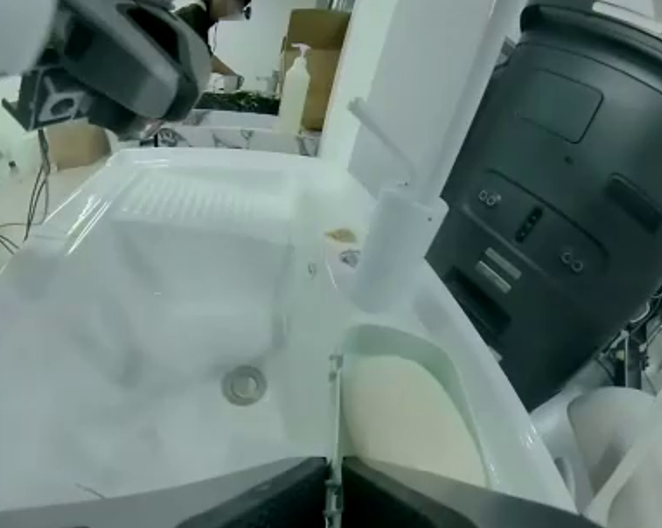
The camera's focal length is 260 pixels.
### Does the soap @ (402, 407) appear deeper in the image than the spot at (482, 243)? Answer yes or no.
No

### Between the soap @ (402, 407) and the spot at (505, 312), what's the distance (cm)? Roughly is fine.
About 56 cm

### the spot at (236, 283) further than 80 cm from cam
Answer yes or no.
No

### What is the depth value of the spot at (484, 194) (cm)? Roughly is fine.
About 57 cm

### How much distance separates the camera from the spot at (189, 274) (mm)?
About 398 mm

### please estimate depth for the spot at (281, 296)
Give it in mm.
About 417 mm

